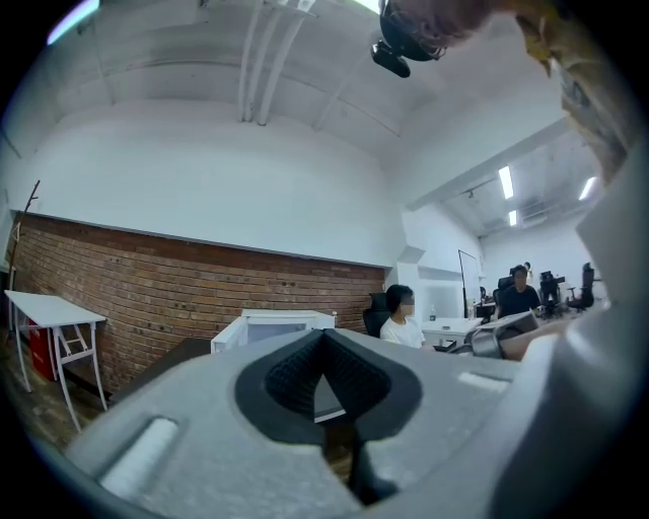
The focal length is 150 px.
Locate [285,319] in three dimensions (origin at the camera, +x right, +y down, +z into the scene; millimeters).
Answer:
(-182, 292, 679)

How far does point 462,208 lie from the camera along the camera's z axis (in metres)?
2.958

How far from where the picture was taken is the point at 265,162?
1.186 m

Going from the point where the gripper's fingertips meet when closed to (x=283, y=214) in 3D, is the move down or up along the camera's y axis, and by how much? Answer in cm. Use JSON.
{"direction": "up", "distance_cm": 39.8}

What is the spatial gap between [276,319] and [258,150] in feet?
4.701

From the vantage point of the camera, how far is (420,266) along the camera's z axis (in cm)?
180.5

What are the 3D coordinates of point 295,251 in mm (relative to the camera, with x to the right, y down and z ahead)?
(-216, -46, 1141)

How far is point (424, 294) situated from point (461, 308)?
5.684ft

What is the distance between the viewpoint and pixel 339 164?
5.195 feet

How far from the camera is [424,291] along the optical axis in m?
1.951

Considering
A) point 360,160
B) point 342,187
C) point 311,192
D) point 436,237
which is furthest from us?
point 436,237

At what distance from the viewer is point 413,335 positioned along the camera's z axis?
1.006 metres

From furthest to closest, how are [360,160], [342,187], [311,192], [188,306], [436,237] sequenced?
[436,237] > [360,160] > [342,187] > [311,192] > [188,306]

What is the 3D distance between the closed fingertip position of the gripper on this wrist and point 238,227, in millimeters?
1104

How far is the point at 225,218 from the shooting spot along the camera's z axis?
37.78 inches

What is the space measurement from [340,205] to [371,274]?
79.3 cm

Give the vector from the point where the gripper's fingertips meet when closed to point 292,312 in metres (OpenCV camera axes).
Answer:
(-0.182, 0.249, 0.697)

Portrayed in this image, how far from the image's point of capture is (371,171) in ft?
5.997

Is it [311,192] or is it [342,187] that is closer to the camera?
[311,192]

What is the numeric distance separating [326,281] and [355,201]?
89.3 cm

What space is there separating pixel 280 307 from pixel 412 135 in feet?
8.106

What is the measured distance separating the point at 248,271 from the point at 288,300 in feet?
1.248

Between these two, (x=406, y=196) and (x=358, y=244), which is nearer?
(x=358, y=244)

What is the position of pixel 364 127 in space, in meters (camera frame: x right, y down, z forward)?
(0.518, -1.684, 1.580)

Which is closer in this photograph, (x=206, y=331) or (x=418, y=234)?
(x=206, y=331)

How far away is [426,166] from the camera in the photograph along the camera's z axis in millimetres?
1364

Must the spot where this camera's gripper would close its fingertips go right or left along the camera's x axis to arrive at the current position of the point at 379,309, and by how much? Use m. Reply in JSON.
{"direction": "right", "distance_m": 0.477}
